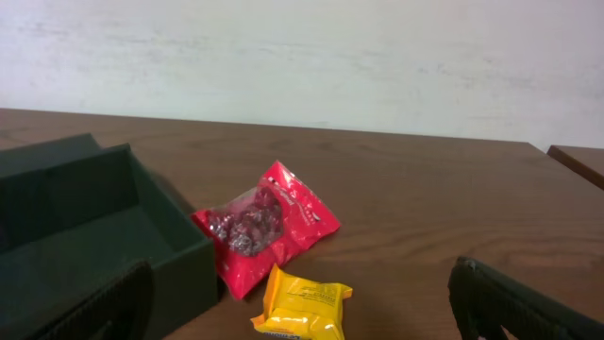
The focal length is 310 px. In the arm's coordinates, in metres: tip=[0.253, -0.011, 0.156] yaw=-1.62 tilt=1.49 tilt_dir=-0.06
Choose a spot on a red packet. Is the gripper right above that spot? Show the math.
Red packet: at (265, 225)
Spot straight below the gripper: below the image
Gap right in the image ≈ -0.027 m
Gap up in the image ≈ 0.178 m
Image right, in the arm's axes = (cos(yaw), sin(yaw)) = (cos(-1.62), sin(-1.62)) = (-0.049, -0.999)
Image up, in the arm's axes = (-sin(yaw), cos(yaw)) = (0.999, -0.049)
Move = gap right × image right + gap up × image up = -0.027 × (-0.049, -0.999) + 0.178 × (0.999, -0.049) = (0.179, 0.018) m
New position = tip + move = (0.253, -0.011) + (0.179, 0.018) = (0.432, 0.007) m
Distance to move = √(0.179² + 0.018²) = 0.180 m
Lined up (within 0.02 m)? 0.180 ≥ 0.02, so no
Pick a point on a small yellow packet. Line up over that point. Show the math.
Small yellow packet: at (304, 302)
Spot straight below the gripper: below the image
Gap right in the image ≈ 0.012 m
Gap up in the image ≈ 0.099 m
Image right, in the arm's axes = (cos(yaw), sin(yaw)) = (cos(-1.62), sin(-1.62)) = (-0.049, -0.999)
Image up, in the arm's axes = (-sin(yaw), cos(yaw)) = (0.999, -0.049)
Move = gap right × image right + gap up × image up = 0.012 × (-0.049, -0.999) + 0.099 × (0.999, -0.049) = (0.098, -0.017) m
New position = tip + move = (0.253, -0.011) + (0.098, -0.017) = (0.351, -0.028) m
Distance to move = √(0.098² + (-0.017)²) = 0.099 m
Lined up before the move (within 0.02 m)? 0.099 ≥ 0.02, so no
